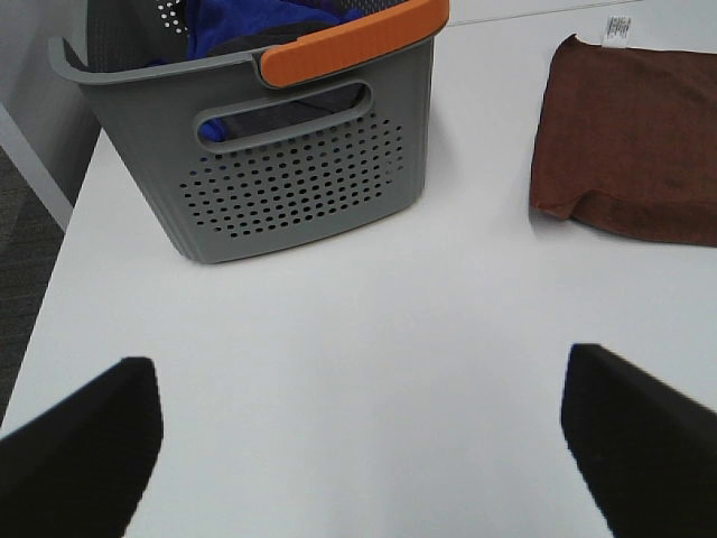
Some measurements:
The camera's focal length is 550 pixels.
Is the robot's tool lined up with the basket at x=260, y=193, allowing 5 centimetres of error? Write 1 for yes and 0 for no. 0
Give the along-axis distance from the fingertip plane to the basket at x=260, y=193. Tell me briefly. Approx. 30.7 centimetres.
